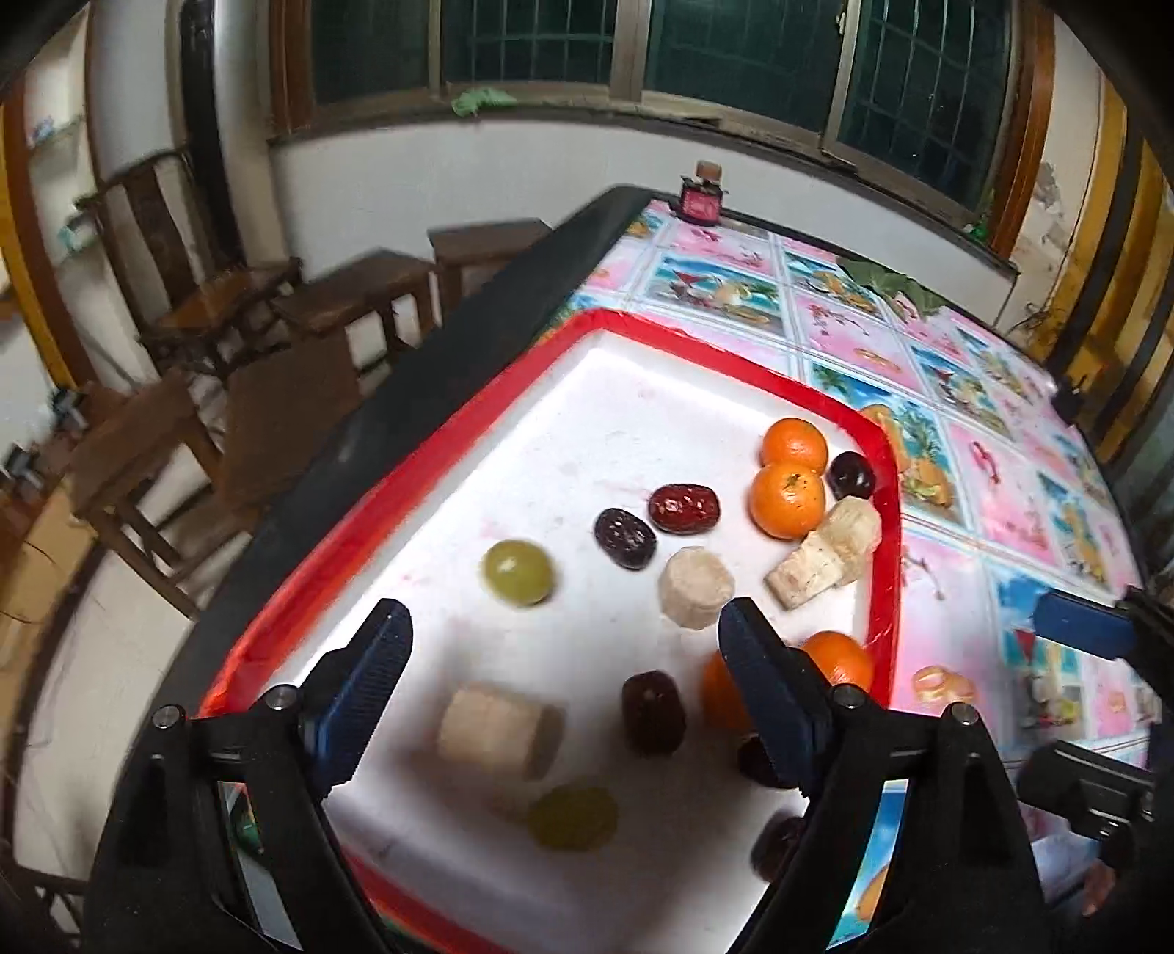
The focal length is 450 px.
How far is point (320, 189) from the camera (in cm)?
129.8
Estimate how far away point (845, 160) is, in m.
0.879
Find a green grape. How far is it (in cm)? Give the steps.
Pixel: (515, 568)
Edges: (483, 573), (553, 573)
Size in pixels = 553 - 483 = 70 px
True size: about 2.5 cm
Depth = focal length * true size / size in pixels = 450 * 2.5 / 70 = 16.1 cm
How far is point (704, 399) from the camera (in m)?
0.262
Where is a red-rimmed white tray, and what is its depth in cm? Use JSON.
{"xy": [621, 405], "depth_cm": 25.1}
